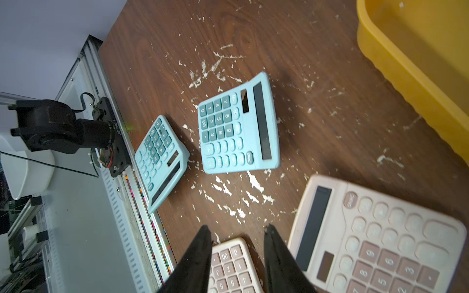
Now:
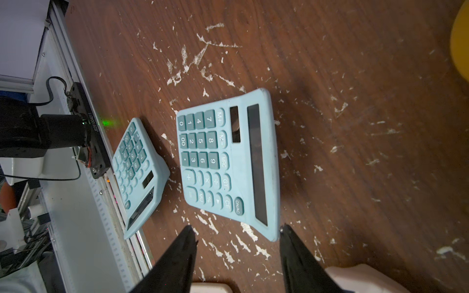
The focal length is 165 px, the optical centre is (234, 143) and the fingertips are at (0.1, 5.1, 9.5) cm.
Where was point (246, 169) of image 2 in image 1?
[254, 128]
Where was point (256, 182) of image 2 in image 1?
[261, 135]
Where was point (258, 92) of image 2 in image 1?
[260, 74]
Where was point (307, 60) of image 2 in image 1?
[287, 60]
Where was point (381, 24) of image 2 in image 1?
[325, 37]
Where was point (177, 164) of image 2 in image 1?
[196, 146]
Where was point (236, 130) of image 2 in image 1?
[245, 104]
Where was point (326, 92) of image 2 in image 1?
[301, 77]
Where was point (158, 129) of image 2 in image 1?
[180, 122]
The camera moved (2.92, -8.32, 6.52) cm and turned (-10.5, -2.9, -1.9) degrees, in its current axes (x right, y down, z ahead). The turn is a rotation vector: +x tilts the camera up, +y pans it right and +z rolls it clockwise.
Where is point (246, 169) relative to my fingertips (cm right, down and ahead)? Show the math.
In image 1: (254, 128)
Lens distortion: small
Corrected for the turn = (254, 128) rotated by (10.5, 2.9, 1.9) degrees = (264, 97)
Parallax in y = 97 - 169 = -72 px
Pixels from centre = 97 - 143 = -46 px
Depth = (focal length * move down - pixels from centre * move ahead) / parallax = (165 * (-8.32) - (-46) * 6.52) / (-72) = (-1372.8 - (-299.92)) / (-72) = -1072.88 / (-72) = 14.9 cm
Right of the camera = (x - centre x) * depth / focal length = (246 - 234) * 14.9 / 165 = 1.1 cm
Down from the camera = (y - centre y) * depth / focal length = (169 - 143) * 14.9 / 165 = 2.3 cm
From the fingertips = (right, down, depth) - fingertips = (1.1, 2.3, 14.9) - (0.1, 5.1, 9.5) = (1.0, -2.8, 5.4) cm
Between the fingers? no
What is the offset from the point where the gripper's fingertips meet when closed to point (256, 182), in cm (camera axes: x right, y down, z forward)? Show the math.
In image 1: (261, 135)
Lens distortion: small
Corrected for the turn = (261, 135) rotated by (10.5, 2.9, 1.9) degrees = (271, 105)
Parallax in y = 105 - 182 = -77 px
Pixels from centre = 105 - 143 = -38 px
Depth = (focal length * move down - pixels from centre * move ahead) / parallax = (165 * (-8.32) - (-38) * 6.52) / (-77) = (-1372.8 - (-247.76)) / (-77) = -1125.04 / (-77) = 14.6 cm
Right of the camera ~ 1.9 cm
Down from the camera ~ 3.2 cm
From the fingertips = (right, down, depth) - fingertips = (1.9, 3.2, 14.6) - (0.1, 5.1, 9.5) = (1.8, -1.9, 5.1) cm
Between the fingers? no
